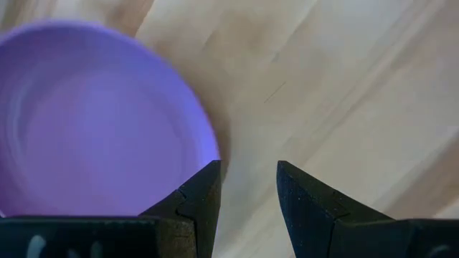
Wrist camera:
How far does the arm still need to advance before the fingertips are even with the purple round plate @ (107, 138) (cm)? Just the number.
7.9
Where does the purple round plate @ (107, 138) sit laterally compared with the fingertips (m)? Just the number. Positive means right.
-0.111
